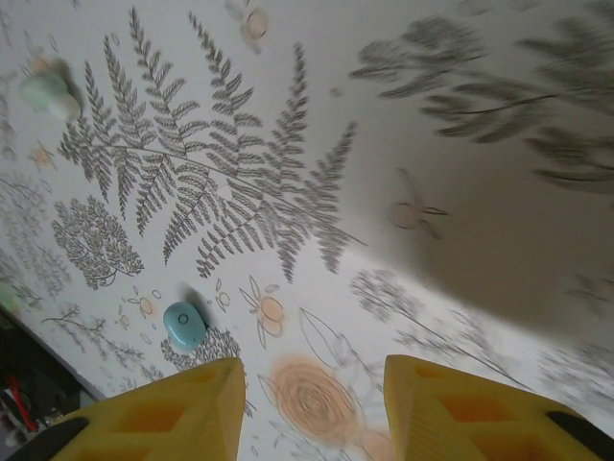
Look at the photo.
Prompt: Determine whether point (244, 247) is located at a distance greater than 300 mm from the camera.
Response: nope

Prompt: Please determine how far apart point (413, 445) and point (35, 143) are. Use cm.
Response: about 22.4 cm

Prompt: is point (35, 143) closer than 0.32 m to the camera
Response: yep

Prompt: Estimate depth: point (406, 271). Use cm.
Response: about 11.5 cm

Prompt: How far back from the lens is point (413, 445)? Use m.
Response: about 0.071 m

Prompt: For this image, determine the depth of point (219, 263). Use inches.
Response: about 6.1 in

